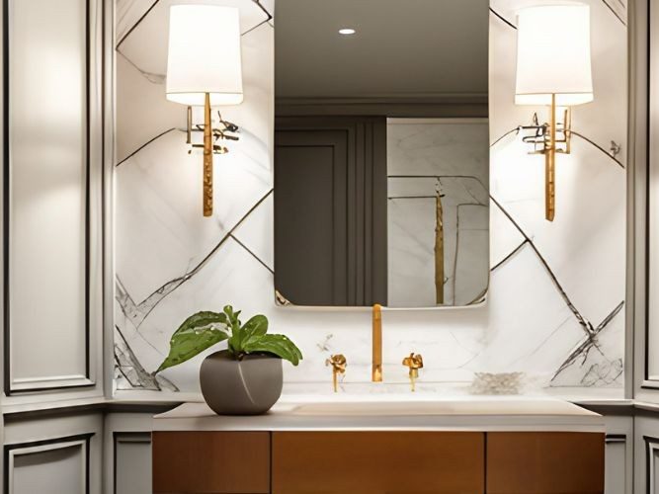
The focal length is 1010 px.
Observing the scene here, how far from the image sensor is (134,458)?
10.0ft

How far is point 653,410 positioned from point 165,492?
4.52 ft

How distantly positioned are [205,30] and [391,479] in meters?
1.39

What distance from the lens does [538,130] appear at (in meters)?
3.01

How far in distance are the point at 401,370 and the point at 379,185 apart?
1.86 ft

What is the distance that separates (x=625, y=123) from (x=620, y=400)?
828mm

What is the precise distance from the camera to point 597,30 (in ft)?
9.93

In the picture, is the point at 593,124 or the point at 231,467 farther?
the point at 593,124

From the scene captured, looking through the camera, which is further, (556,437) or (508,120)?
(508,120)

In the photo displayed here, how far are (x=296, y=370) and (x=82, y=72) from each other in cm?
110

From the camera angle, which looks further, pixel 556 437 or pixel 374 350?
pixel 374 350

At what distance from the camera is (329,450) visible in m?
2.51

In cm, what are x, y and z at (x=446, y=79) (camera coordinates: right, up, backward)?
(35, 51, -303)

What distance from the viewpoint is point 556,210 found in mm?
3024

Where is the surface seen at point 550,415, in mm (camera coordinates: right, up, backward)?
(559, -425, -2522)

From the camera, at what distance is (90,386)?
300 cm

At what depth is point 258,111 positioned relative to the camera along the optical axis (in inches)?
122

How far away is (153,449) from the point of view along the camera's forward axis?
2.56m

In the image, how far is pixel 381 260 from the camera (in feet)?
9.94

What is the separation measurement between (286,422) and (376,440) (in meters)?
0.23

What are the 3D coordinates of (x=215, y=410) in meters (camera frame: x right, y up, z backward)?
(-0.30, -0.43, -2.67)
